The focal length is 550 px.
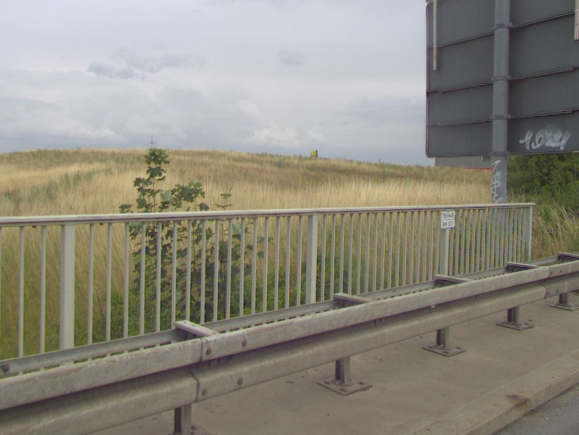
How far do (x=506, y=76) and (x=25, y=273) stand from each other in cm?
1197

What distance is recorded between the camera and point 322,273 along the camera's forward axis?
25.5 ft

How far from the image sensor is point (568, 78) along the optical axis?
1037 centimetres

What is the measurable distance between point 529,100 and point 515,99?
0.31m

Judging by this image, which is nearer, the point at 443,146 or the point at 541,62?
the point at 541,62

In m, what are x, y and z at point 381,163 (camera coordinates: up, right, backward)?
(4.21, 7.37, -44.65)

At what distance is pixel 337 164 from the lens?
4540 centimetres

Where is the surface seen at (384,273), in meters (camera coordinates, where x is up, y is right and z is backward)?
(-0.75, 1.31, -7.79)

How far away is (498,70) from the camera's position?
36.4 feet

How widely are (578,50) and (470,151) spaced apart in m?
2.76

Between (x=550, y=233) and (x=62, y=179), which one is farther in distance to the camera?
(x=62, y=179)

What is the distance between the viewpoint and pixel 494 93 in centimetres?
1162

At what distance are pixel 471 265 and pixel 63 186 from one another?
23.7 meters

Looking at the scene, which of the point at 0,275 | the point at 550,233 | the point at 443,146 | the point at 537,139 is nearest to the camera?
the point at 550,233

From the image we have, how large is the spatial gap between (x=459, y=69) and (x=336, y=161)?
1368 inches

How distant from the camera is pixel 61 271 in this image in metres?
13.1

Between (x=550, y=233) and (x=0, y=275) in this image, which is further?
(x=0, y=275)

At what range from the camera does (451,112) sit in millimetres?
12482

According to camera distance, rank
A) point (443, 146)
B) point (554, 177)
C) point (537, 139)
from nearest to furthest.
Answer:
1. point (537, 139)
2. point (443, 146)
3. point (554, 177)

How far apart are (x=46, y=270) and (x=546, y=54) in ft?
39.3

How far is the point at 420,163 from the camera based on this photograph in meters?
46.0

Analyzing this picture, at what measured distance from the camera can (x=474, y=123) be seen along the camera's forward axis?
1203cm

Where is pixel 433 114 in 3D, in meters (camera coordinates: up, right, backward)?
(2.31, 3.30, -12.89)
